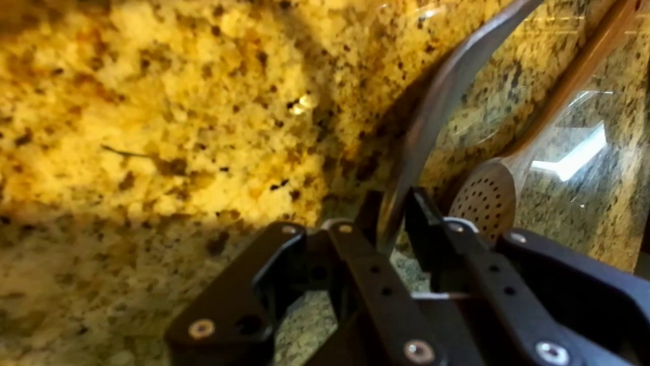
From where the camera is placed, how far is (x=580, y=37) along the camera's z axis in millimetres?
269

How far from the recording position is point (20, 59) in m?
0.10

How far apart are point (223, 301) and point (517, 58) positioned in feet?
0.74

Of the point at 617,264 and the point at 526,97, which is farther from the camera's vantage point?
the point at 617,264

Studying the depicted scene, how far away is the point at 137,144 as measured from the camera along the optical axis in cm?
12.2

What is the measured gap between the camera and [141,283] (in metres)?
0.14

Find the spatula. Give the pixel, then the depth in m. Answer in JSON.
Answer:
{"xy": [437, 108], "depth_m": 0.163}

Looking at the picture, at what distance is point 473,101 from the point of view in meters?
0.22

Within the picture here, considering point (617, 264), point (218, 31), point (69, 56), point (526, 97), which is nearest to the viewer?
point (69, 56)

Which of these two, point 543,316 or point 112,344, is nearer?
point 543,316

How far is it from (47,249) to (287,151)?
0.09 meters

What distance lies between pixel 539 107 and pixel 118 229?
269mm

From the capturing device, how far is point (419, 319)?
76mm

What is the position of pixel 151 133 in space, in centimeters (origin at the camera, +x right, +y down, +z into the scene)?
(-5.8, -1.7, 12.3)

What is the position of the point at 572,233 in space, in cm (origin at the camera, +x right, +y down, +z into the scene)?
(24.9, 5.1, 37.9)

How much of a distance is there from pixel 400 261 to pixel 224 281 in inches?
5.69

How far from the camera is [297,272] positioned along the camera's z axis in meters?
0.11

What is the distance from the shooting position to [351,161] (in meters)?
0.18
